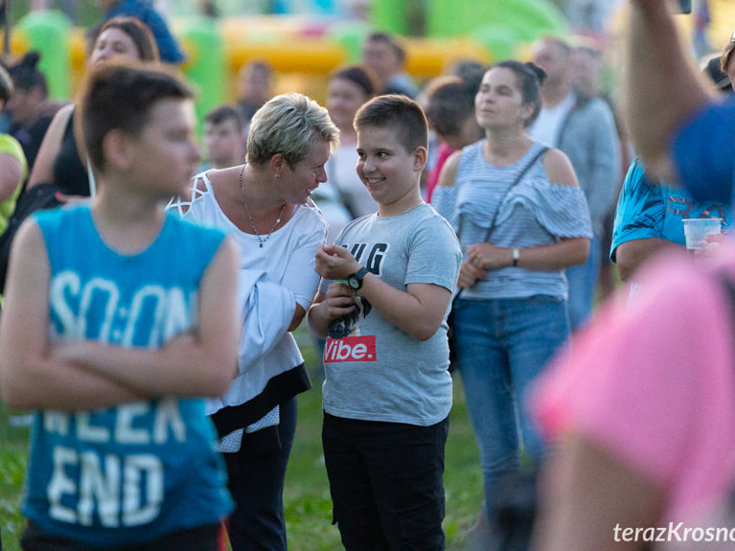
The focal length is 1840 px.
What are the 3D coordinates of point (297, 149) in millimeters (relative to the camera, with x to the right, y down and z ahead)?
(-243, -440, 6406)

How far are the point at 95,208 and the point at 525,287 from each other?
435 centimetres

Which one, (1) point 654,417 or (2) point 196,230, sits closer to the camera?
(1) point 654,417

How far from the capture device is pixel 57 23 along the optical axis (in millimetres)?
26132

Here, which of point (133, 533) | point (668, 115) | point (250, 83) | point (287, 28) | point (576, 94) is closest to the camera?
point (668, 115)

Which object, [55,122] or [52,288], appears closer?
[52,288]

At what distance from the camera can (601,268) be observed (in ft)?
54.4

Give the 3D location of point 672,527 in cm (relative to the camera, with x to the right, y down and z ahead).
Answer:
(34, 28, 207)

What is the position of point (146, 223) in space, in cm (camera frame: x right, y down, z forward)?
(-53, -12, 439)

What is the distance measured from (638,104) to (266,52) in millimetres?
26463

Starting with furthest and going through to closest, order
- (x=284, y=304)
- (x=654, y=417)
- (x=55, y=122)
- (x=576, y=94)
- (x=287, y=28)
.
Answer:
1. (x=287, y=28)
2. (x=576, y=94)
3. (x=55, y=122)
4. (x=284, y=304)
5. (x=654, y=417)

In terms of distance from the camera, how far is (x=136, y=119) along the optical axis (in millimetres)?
4335

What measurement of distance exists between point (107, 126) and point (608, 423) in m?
2.54

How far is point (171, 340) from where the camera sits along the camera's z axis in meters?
4.23

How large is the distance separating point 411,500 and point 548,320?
2.34 m

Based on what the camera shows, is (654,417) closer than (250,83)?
Yes

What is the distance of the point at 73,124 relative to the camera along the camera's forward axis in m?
9.17

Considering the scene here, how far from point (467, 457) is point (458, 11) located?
24678 millimetres

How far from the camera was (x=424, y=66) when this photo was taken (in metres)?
31.3

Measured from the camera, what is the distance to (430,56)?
3124 cm

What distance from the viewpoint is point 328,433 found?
666cm

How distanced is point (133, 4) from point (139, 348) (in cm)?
775

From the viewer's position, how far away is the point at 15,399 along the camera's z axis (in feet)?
13.7
